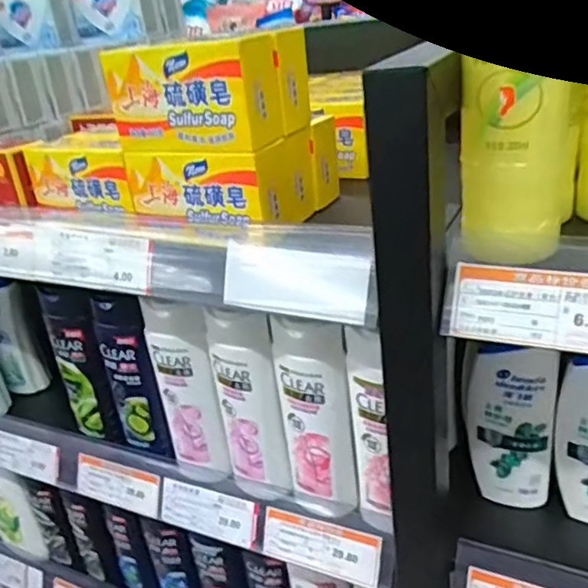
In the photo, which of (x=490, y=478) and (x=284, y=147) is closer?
(x=284, y=147)

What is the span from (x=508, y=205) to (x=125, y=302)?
0.300 meters

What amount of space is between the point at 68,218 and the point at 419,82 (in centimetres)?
29.6

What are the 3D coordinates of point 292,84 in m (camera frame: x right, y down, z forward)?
(-0.001, -0.132, 0.381)

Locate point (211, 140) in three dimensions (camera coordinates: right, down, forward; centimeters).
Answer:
(-4.9, -9.2, 36.4)

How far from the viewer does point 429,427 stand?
36.0 centimetres

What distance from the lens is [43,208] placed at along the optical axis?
1.534 ft

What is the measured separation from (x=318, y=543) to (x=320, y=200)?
0.262 m

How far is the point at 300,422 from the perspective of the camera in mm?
448

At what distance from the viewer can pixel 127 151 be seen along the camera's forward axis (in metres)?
0.395

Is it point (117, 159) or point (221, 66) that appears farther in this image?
point (117, 159)

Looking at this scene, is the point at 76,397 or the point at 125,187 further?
the point at 76,397

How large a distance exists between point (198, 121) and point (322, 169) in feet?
0.353

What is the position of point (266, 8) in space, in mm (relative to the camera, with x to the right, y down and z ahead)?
(-106, -1118, 2370)

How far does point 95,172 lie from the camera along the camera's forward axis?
41.9cm

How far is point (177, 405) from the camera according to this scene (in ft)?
1.634

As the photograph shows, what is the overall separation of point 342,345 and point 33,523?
52.1cm

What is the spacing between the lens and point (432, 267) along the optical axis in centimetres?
30.4

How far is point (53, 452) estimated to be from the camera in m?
0.585

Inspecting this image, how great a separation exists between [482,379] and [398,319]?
0.135 metres

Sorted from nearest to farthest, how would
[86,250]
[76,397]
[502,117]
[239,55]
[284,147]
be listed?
1. [502,117]
2. [239,55]
3. [284,147]
4. [86,250]
5. [76,397]

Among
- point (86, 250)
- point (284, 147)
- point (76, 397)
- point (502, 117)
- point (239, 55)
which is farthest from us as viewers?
point (76, 397)

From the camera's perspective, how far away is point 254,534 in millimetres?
494
